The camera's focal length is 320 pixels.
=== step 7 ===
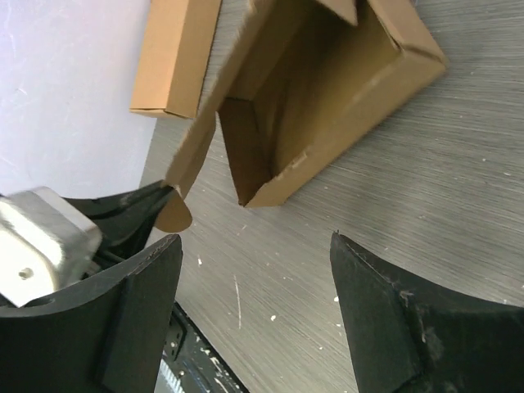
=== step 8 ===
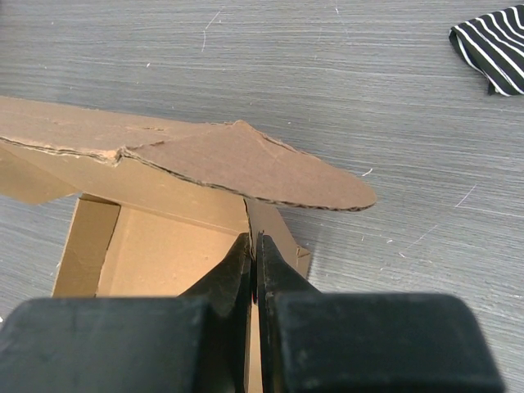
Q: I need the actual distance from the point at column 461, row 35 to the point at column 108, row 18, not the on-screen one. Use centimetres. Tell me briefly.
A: Approximately 45.0 centimetres.
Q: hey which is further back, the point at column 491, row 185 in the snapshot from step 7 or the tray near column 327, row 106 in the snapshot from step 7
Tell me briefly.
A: The tray near column 327, row 106 in the snapshot from step 7 sits farther back.
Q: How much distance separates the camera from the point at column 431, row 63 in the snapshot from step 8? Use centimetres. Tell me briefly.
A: Depth: 32.5 centimetres.
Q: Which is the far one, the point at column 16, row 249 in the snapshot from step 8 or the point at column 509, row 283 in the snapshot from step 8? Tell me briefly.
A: It would be the point at column 16, row 249 in the snapshot from step 8.
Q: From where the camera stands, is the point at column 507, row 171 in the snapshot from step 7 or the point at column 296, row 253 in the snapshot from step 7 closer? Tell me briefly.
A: The point at column 507, row 171 in the snapshot from step 7 is closest.
